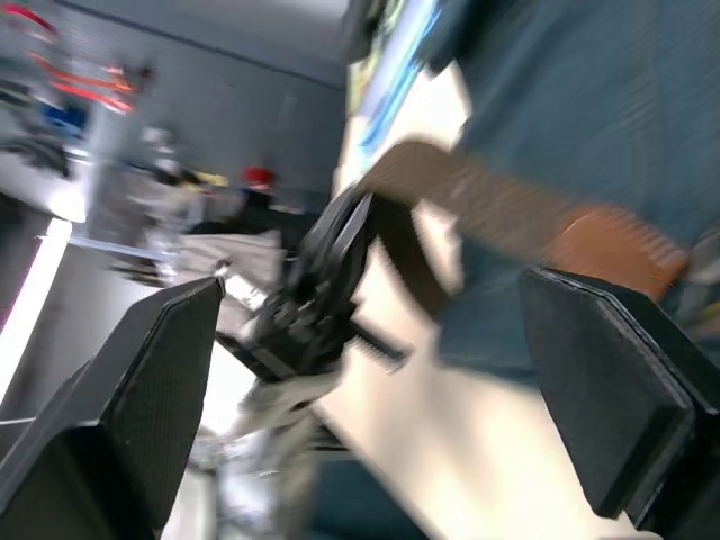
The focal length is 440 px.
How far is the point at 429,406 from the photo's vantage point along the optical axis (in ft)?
0.949

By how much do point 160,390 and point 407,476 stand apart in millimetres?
274

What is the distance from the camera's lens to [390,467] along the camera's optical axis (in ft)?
1.058

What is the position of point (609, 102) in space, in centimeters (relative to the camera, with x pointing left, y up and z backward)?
(-10.9, 7.0, -18.9)

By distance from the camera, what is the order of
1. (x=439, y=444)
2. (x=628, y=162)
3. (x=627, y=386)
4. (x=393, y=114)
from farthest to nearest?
(x=393, y=114) → (x=439, y=444) → (x=628, y=162) → (x=627, y=386)

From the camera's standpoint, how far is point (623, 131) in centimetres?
17.9

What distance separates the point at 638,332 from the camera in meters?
0.065

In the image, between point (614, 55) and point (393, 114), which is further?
point (393, 114)

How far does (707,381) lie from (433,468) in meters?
0.246

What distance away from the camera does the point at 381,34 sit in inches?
19.80

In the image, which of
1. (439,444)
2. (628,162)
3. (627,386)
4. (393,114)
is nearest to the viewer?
(627,386)

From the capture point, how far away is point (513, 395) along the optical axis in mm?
219

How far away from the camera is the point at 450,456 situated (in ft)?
0.861

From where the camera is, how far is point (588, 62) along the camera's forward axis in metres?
0.204

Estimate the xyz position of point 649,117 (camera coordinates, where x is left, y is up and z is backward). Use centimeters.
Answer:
(-11.3, 5.7, -16.8)

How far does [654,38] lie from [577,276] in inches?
5.89

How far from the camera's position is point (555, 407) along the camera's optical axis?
8.6 centimetres

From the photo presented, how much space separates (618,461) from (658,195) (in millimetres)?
129

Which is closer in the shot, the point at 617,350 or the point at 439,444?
the point at 617,350

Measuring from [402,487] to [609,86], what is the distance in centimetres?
27.1

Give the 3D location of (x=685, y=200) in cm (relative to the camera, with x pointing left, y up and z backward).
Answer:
(-11.2, 2.2, -14.9)

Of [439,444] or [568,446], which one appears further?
[439,444]

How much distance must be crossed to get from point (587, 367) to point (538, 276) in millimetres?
26
